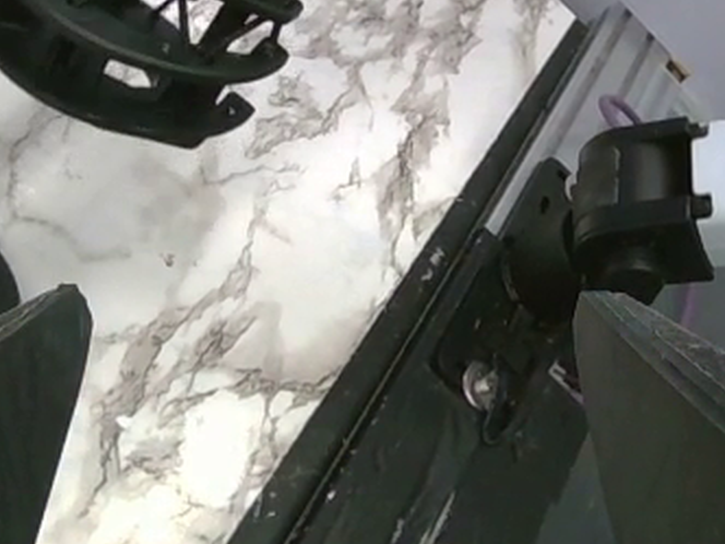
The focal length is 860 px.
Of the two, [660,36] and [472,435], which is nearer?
[472,435]

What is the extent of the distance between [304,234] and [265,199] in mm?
30

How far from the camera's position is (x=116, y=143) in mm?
440

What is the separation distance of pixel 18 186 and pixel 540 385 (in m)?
0.322

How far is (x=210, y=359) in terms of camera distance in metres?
0.430

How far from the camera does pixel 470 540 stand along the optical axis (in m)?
0.473

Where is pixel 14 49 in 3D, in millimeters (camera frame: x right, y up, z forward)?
(-93, 59, 225)

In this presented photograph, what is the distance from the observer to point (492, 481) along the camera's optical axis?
0.494 m

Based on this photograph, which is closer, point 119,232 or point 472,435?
point 119,232

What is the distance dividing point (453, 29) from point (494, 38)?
0.130 feet

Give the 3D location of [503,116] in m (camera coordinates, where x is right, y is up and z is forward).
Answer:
(0.101, 0.111, 0.604)

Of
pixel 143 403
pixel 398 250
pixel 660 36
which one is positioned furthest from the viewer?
pixel 660 36

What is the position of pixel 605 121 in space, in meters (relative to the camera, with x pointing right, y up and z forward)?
(0.192, 0.119, 0.666)

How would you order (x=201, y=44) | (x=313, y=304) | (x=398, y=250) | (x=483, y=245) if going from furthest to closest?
(x=483, y=245) → (x=398, y=250) → (x=313, y=304) → (x=201, y=44)

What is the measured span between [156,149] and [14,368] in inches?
13.57

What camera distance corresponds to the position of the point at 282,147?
0.494 m

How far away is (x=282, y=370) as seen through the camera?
448mm

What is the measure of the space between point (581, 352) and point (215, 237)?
0.329 meters

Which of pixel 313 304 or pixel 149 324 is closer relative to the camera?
pixel 149 324

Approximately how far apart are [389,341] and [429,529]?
0.336 feet

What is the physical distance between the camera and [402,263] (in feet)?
1.683

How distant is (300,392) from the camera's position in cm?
45.0

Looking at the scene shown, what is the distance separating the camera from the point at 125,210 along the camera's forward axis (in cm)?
43.0
